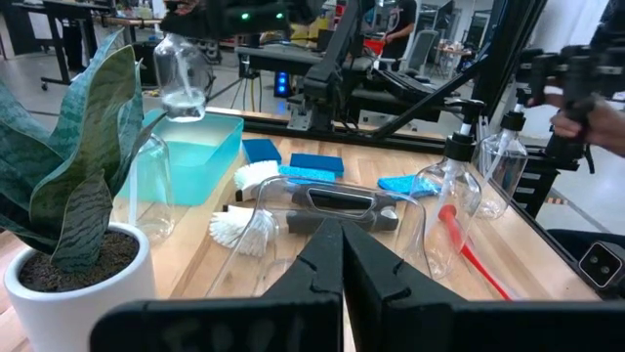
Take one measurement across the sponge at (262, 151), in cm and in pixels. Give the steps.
Physical size ~ 6.7 cm
Endpoints: (244, 151), (277, 151)
Size in pixels = 277 - 244 = 33 px
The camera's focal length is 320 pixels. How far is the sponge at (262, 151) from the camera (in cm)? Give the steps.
Depth = focal length * physical size / size in pixels = 320 * 6.7 / 33 = 65.0 cm
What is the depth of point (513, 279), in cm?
40.5
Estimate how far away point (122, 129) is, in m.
0.225
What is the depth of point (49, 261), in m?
0.254
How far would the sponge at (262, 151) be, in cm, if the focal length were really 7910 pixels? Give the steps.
Depth = focal length * physical size / size in pixels = 7910 * 6.7 / 33 = 1606.0 cm
